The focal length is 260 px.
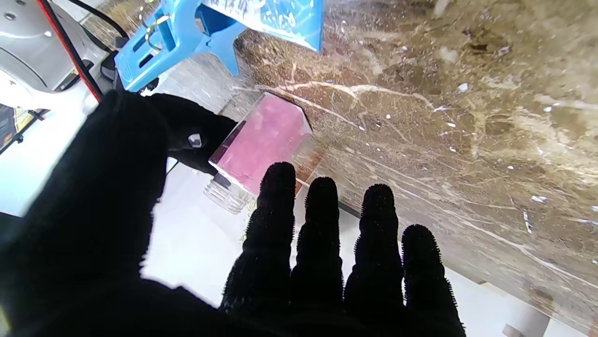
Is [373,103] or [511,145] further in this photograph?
[373,103]

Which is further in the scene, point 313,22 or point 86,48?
point 86,48

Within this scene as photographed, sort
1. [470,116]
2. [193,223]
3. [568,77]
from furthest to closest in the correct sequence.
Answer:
[193,223]
[470,116]
[568,77]

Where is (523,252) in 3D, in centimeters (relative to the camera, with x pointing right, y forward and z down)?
(22.4, 25.6, 8.0)

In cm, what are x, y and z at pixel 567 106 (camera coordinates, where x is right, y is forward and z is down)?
(11.5, 10.8, -2.8)

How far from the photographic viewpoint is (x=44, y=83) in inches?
9.78

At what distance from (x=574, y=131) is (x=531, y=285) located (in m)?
0.321

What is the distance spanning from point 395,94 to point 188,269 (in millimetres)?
930

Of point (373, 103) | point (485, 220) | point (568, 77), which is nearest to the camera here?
point (568, 77)

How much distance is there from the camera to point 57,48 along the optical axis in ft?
0.820

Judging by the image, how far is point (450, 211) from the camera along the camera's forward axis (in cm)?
28.1

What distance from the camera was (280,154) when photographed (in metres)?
0.290

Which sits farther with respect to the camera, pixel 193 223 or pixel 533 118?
pixel 193 223

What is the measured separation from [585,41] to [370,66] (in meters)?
0.095

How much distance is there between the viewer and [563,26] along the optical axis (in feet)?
0.284

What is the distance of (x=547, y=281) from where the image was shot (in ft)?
0.933

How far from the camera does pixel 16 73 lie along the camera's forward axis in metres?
0.233

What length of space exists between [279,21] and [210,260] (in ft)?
2.893

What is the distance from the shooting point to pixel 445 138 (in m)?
0.176

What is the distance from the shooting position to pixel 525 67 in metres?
0.105

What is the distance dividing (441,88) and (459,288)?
538 mm

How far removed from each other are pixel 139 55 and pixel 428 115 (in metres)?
0.212

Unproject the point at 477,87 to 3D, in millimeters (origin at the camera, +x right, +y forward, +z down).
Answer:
(88, 127, -43)
